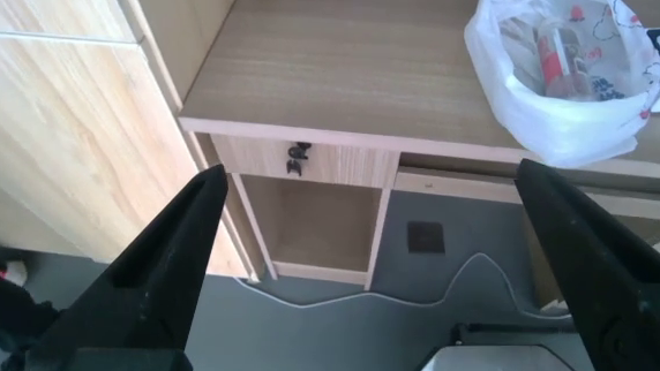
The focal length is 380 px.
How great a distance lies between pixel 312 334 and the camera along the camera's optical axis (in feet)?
3.40

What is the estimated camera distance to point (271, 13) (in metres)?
0.67

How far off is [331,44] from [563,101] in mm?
357

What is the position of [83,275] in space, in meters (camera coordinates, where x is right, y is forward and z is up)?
(-0.790, 1.213, -0.291)

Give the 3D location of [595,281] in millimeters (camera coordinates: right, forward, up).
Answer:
(63, 88, -23)

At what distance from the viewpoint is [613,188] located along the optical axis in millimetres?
576

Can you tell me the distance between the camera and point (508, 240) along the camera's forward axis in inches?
46.98

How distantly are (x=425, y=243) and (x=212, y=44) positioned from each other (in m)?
0.86

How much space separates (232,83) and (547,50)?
468mm

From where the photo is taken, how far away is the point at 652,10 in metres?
0.69

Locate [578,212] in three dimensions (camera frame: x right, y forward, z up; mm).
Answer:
(67, 101, -7)

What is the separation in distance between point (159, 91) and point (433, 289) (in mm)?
911

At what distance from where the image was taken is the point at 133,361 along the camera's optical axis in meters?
0.07

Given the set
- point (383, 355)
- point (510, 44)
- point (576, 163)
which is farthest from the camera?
point (383, 355)

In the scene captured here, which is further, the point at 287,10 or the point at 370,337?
the point at 370,337

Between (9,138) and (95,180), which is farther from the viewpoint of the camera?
(95,180)

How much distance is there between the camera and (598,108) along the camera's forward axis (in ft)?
1.33

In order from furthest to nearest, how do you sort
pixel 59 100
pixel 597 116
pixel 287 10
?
pixel 287 10 > pixel 59 100 > pixel 597 116

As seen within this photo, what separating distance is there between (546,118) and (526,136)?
0.126 ft

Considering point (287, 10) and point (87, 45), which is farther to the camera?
point (287, 10)

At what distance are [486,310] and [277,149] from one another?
83.2 centimetres

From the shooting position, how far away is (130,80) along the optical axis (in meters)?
0.48

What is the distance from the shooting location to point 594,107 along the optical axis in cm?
40.4
